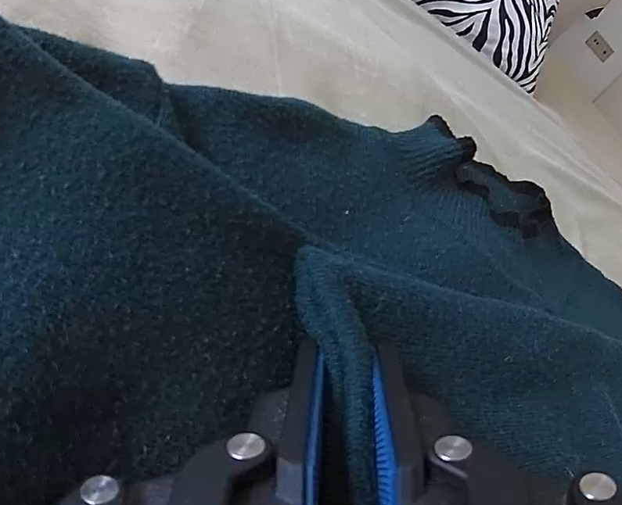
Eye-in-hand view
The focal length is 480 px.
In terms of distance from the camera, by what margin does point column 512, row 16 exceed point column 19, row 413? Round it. ~22 in
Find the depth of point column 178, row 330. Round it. ~4 in
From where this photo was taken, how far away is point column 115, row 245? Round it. ~4 in
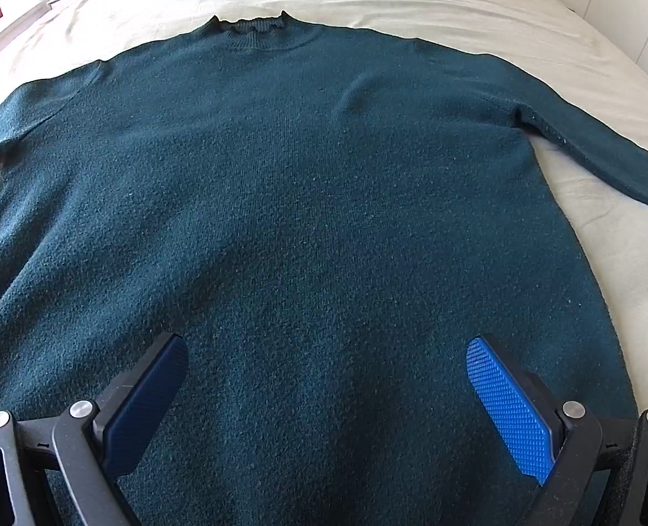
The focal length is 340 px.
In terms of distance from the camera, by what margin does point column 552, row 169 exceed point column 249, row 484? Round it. ~5 in
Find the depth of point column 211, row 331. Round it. ~7 in
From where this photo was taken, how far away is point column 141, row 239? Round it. ~8 in
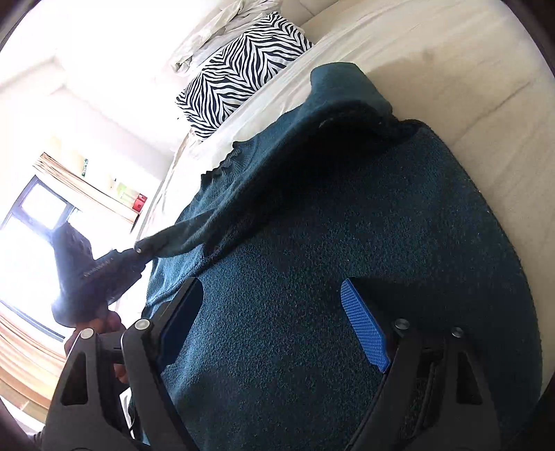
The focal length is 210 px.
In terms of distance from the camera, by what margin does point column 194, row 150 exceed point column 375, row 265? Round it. ~28 in
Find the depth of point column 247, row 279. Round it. ~7 in
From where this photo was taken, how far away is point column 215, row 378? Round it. ~5 in
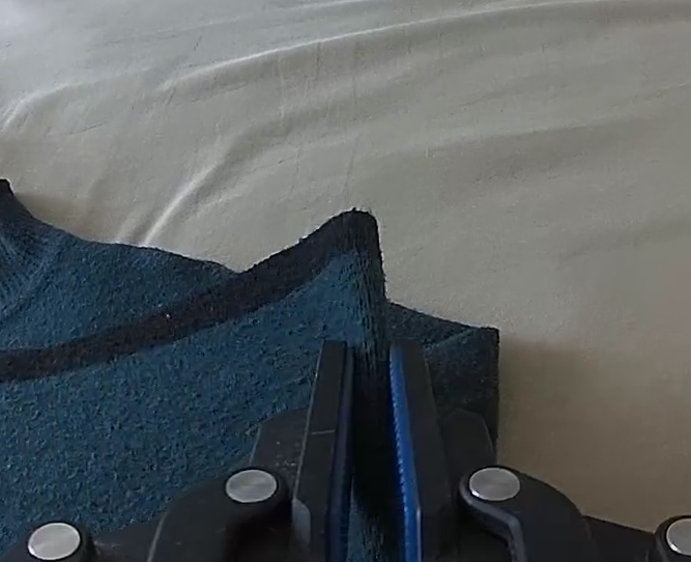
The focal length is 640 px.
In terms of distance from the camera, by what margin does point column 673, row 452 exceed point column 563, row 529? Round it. ~4 in
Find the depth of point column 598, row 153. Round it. ~10 in
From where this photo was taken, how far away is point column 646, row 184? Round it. ~10 in
